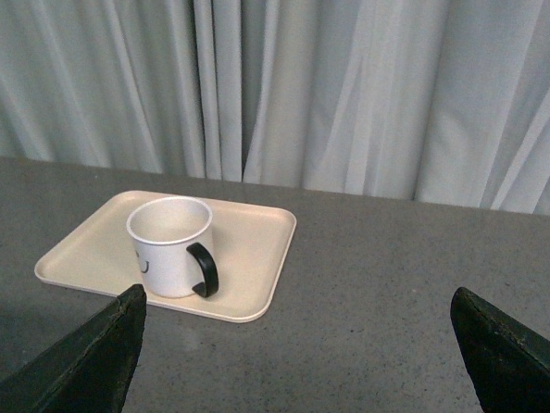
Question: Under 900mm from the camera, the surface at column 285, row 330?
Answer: yes

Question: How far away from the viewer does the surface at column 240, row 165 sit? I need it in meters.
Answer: roughly 0.664m

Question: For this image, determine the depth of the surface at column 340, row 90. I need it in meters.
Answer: roughly 0.533m

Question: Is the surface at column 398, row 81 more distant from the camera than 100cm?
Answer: no

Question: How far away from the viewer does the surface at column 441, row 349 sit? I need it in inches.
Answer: roughly 14.4in

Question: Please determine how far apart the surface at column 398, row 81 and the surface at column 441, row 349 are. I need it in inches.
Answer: roughly 14.3in

